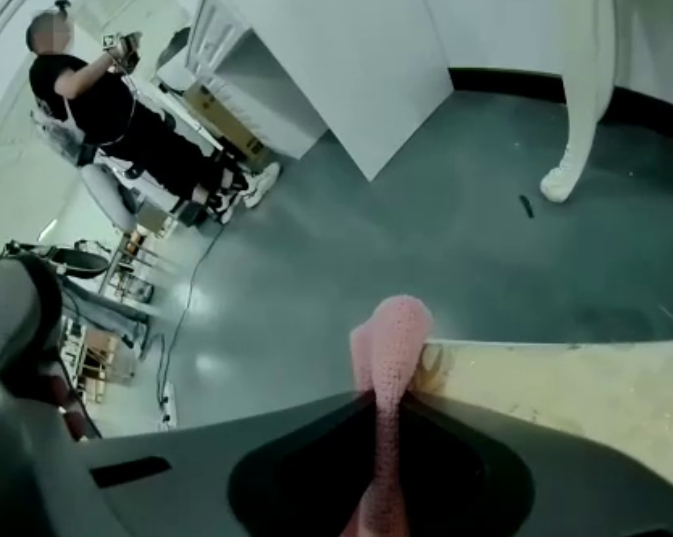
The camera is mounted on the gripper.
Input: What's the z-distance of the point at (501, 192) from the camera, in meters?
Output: 0.533
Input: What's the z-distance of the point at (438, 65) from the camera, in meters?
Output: 0.732
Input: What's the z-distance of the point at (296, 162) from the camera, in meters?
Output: 1.279
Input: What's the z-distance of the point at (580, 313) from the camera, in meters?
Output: 0.322
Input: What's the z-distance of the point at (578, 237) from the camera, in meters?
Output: 0.370
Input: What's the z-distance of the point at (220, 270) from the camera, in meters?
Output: 1.262
